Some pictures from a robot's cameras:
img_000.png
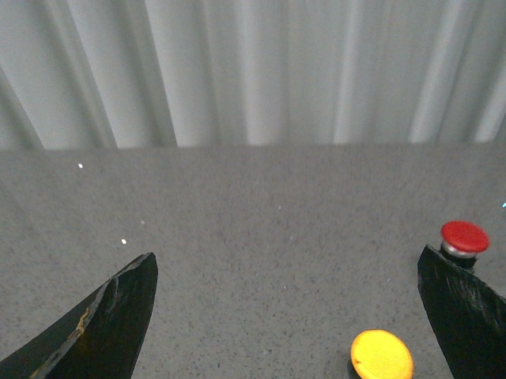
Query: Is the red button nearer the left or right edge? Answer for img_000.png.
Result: Right
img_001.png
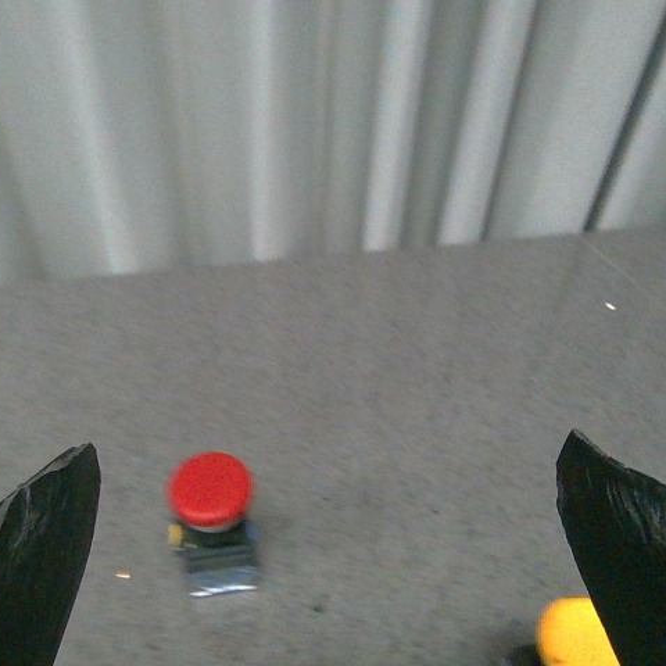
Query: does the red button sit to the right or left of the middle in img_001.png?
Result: Left
